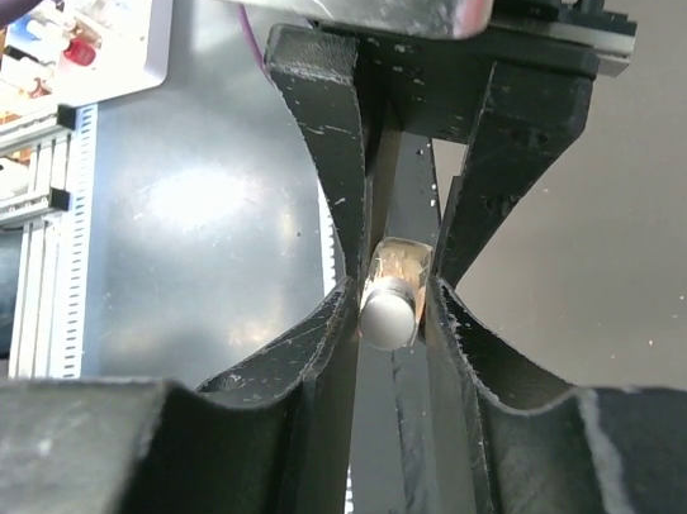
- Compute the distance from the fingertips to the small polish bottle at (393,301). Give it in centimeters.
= 1.3
